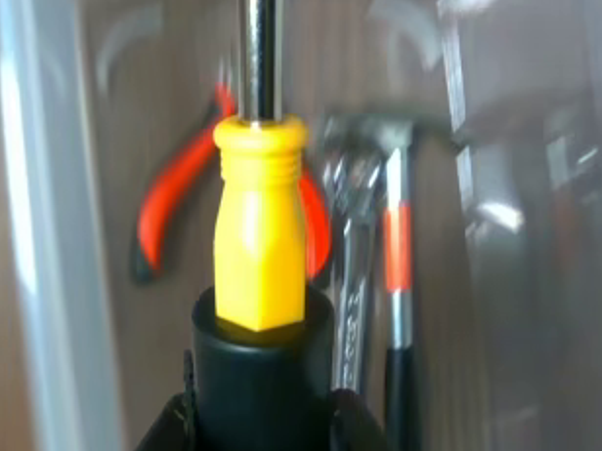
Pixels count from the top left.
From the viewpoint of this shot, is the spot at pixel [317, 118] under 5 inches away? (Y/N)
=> N.
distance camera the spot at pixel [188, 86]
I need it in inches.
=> 10.1
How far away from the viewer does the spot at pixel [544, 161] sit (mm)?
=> 299
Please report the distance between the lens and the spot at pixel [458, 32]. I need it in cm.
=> 28.6
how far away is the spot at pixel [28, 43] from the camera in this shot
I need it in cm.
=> 24.0
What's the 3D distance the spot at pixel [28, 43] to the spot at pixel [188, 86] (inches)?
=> 2.5
